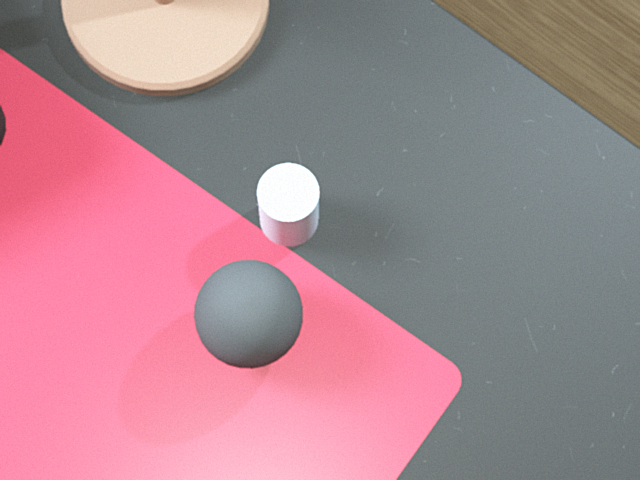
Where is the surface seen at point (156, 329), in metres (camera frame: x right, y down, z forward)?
(-0.088, 0.048, 0.739)

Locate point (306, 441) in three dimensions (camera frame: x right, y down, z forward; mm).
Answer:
(-7, 106, 721)

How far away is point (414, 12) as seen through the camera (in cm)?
79.9

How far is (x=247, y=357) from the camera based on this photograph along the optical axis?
69.4cm

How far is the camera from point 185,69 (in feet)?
2.532

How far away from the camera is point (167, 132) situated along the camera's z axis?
2.542 ft

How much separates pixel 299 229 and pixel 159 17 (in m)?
0.154

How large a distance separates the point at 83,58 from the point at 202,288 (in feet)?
0.547

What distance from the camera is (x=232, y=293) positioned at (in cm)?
68.8

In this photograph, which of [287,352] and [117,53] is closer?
[287,352]

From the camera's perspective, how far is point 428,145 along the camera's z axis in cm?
77.4

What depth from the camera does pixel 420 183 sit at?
2.515ft

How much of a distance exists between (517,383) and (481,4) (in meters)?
1.134

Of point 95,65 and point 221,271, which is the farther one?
point 95,65

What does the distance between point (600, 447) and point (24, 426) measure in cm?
30.3

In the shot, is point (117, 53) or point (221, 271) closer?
point (221, 271)

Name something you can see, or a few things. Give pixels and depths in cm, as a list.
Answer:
- cylinder (288, 204): 71.6 cm

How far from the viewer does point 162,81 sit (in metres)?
0.769
